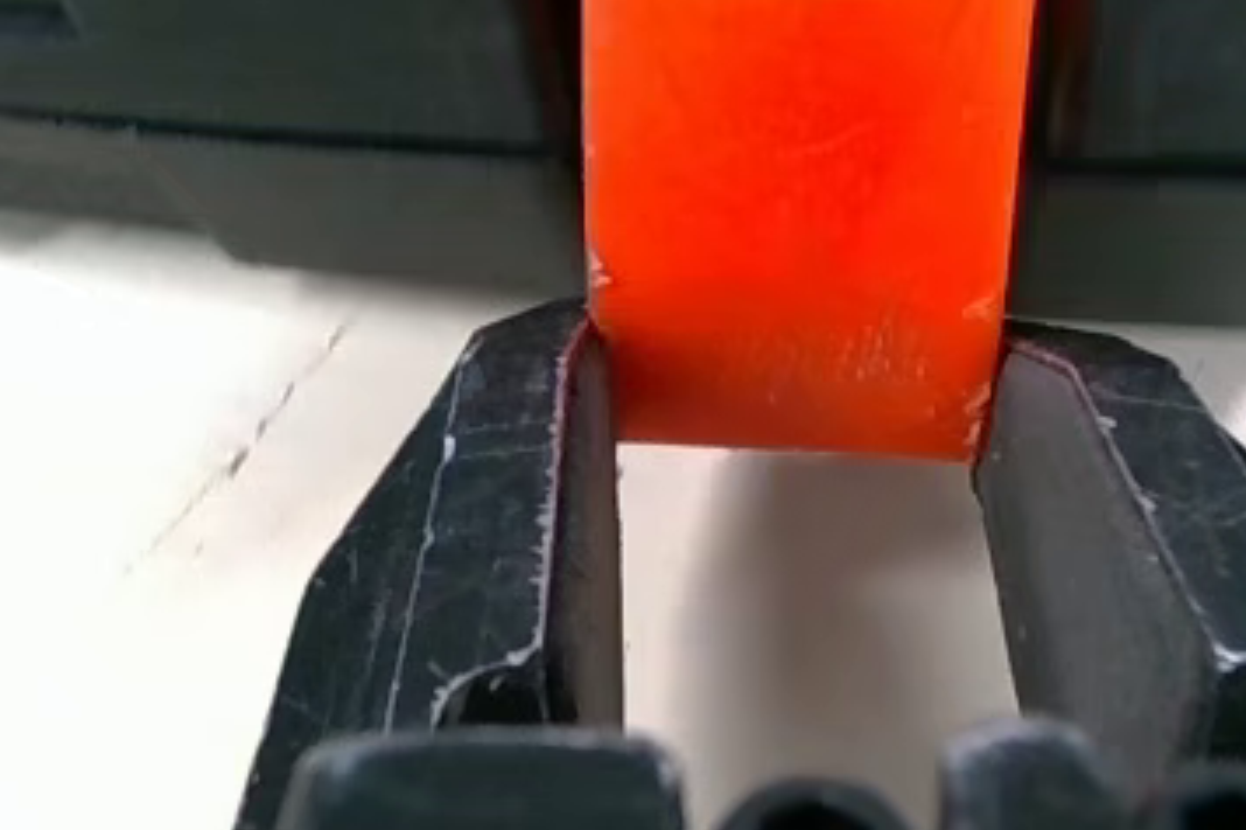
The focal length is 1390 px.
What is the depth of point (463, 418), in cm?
8.2
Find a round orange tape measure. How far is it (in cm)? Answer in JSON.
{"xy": [799, 124], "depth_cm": 8.9}
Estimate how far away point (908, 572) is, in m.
0.11
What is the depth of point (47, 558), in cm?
12.7
